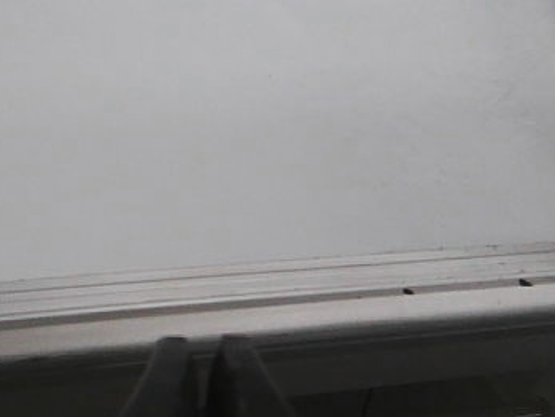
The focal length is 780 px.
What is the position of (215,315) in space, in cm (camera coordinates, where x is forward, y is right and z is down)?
(18.2, -1.4, 2.5)

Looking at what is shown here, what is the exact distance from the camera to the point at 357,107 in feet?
0.667

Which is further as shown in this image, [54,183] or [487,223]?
[487,223]

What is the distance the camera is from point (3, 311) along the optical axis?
17.0 centimetres

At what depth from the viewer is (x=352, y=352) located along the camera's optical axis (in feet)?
0.614

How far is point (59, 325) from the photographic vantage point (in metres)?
0.174

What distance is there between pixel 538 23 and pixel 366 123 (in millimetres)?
60

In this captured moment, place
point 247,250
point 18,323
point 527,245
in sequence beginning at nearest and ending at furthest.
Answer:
1. point 18,323
2. point 247,250
3. point 527,245

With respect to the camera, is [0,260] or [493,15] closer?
[0,260]

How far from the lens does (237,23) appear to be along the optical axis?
0.641ft

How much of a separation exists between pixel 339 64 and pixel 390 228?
0.144 ft

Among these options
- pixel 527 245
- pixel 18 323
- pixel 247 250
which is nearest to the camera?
pixel 18 323

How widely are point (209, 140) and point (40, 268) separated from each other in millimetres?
50

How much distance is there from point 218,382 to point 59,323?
8.0 cm

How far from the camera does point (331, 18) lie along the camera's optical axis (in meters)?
0.204

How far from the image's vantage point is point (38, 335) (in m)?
0.171

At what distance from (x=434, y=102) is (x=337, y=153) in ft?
0.102

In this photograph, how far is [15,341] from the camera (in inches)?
6.64

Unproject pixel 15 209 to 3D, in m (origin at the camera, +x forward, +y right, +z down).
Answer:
(0.175, -0.060, 0.000)

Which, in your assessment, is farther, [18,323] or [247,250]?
[247,250]

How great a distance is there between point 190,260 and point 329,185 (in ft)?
0.133

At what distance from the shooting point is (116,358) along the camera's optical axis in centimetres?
17.2

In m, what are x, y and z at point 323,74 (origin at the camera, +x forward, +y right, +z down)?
(0.201, 0.012, -0.034)
